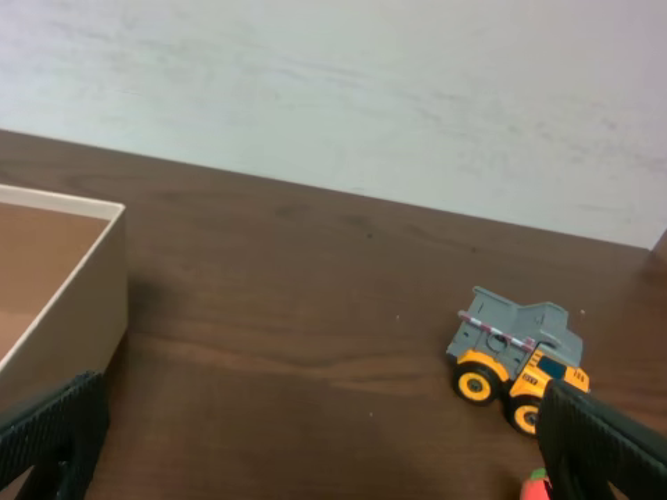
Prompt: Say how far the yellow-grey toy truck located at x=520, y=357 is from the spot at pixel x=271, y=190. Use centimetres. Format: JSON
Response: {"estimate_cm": 36}

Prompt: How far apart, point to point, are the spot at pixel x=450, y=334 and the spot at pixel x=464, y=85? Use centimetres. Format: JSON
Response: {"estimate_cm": 31}

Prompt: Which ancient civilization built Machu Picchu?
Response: Machu Picchu was built by the Inca.

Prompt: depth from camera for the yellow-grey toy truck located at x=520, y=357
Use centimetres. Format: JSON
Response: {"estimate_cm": 32}

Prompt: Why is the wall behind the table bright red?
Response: It isn't red; it's whitish grey.

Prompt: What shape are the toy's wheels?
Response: Round

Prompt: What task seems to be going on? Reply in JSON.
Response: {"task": "picking up small objects from a table, perhaps to put them in the box"}

